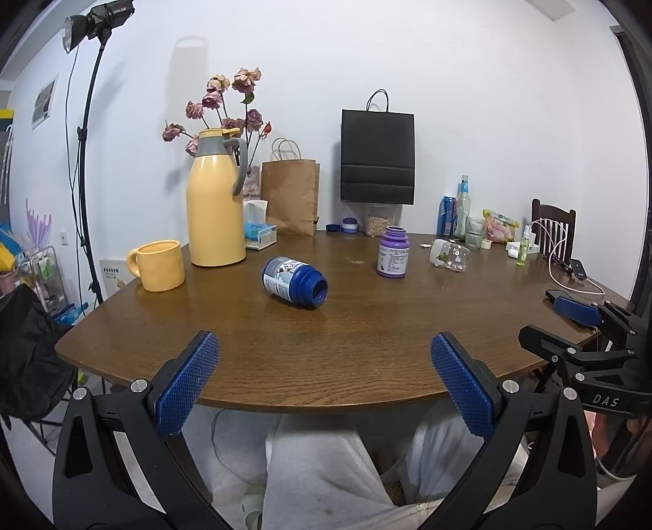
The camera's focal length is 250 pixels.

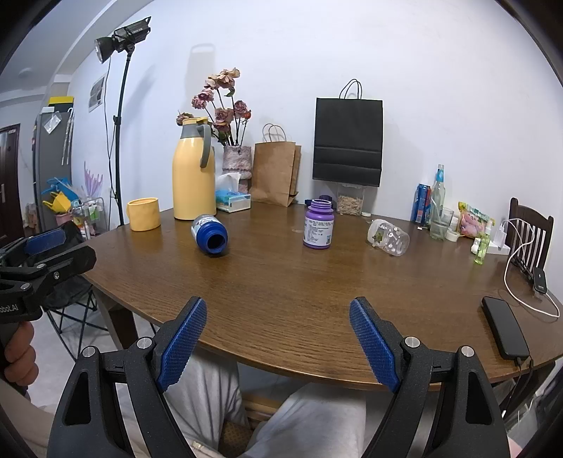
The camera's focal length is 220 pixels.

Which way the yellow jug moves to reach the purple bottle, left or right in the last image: right.
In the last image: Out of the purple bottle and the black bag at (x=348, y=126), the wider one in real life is the black bag.
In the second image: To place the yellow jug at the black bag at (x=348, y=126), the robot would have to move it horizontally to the right in the image.
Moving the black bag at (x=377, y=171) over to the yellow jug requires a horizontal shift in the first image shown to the left.
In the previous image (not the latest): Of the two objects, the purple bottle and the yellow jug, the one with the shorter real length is the purple bottle.
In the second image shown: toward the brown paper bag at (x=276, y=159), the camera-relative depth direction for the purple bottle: farther
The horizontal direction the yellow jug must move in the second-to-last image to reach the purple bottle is right.
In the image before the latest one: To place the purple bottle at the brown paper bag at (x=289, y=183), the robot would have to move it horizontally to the left in the image.
